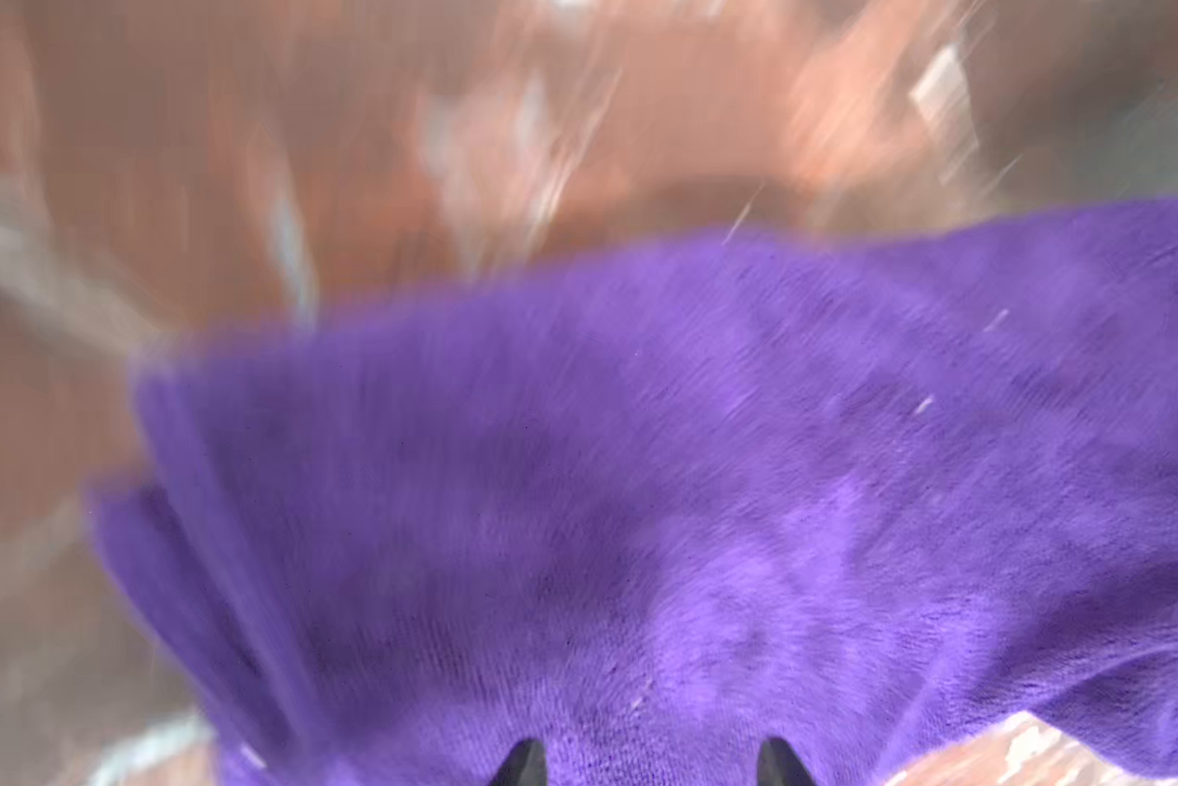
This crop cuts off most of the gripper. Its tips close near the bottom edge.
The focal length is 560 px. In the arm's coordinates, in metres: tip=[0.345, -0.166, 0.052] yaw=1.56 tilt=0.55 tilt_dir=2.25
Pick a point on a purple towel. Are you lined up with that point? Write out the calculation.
Purple towel: at (678, 520)
Going straight down, the gripper lands at: (586, 686)
Gap right in the image: about 0.022 m
Gap up in the image: about 0.033 m
Image right, in the arm's axes = (cos(yaw), sin(yaw)) = (cos(1.56), sin(1.56)) = (0.011, 1.000)
Image up, in the arm's axes = (-sin(yaw), cos(yaw)) = (-1.000, 0.011)
Move = gap right * image right + gap up * image up = 0.022 * (0.011, 1.000) + 0.033 * (-1.000, 0.011) = (-0.033, 0.022) m
Target = tip + move = (0.345, -0.166) + (-0.033, 0.022) = (0.312, -0.144) m
Length of the move = sqrt((-0.033)^2 + 0.022^2) = 0.040 m
Lined up (within 0.02 m)? 0.040 >= 0.02, so no
